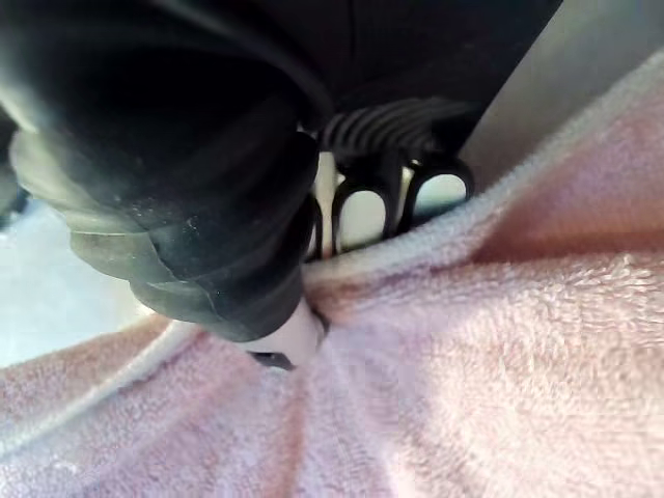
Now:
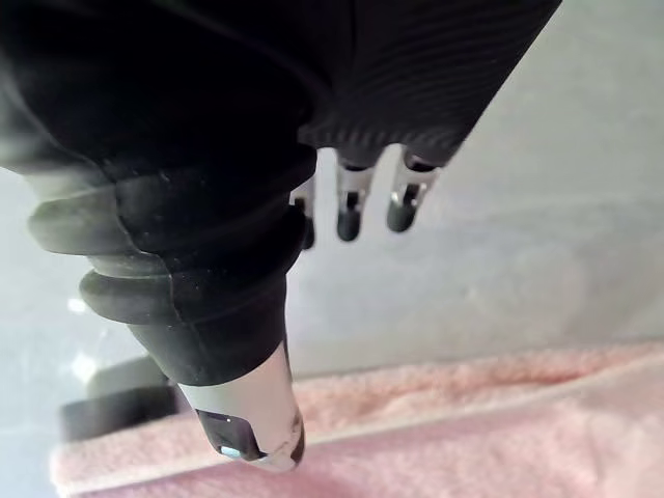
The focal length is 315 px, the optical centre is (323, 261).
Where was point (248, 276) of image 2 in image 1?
on the gripper
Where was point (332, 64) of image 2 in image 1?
on the gripper
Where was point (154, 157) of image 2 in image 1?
on the gripper
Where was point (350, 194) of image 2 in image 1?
moved
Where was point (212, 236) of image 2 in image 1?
on the gripper
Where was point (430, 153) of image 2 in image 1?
on the gripper
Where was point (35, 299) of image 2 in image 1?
out of view
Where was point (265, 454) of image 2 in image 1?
on the gripper
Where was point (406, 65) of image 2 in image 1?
on the gripper
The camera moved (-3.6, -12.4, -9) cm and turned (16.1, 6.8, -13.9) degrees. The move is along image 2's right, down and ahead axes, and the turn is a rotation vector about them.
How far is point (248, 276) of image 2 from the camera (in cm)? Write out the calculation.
In image 1: it moves with the camera, so can't triangulate
Estimated depth ≈ 6.4 cm
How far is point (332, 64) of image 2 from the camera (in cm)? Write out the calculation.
In image 1: it moves with the camera, so can't triangulate
Estimated depth ≈ 6.0 cm
